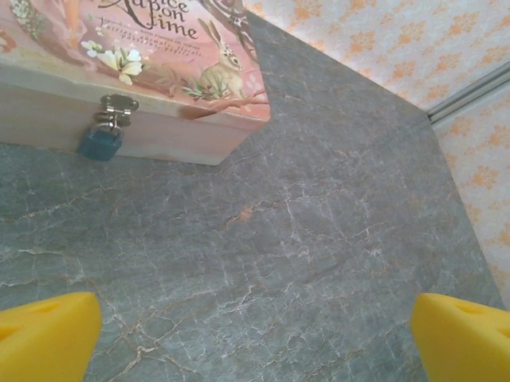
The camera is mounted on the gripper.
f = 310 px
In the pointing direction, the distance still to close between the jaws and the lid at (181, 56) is eighteen centimetres.
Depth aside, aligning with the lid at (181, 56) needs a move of six centimetres to the left and six centimetres up.
